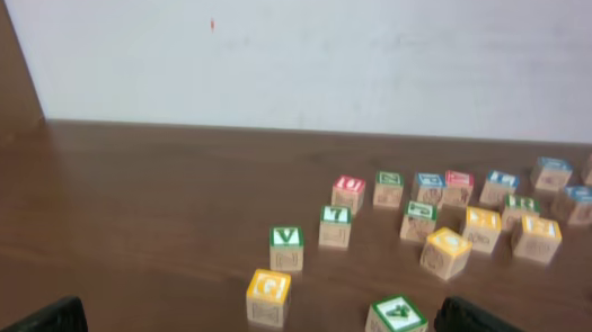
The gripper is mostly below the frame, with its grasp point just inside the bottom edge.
Please state the horizontal and vertical adjustment that aligns the gripper's axis with the B-sided cube located at column 397, row 324. (Unit: millimetres) No need to be exact. Go 99 millimeters to the right and 128 millimeters down.
How far to the left or right of where the gripper is pointing is the yellow cube located at column 483, row 223 in millimetres? No need to be exact. It's 217 millimeters to the right.
How much further along its pointing direction must the tool tip go to reach the level of the yellow cube located at column 483, row 223 in millimetres? No need to be exact. Close to 230 millimeters.
Teleop check — nudging the hand 280 millimeters forward, would it still be short of the B-sided cube located at column 397, row 324? True or false? false
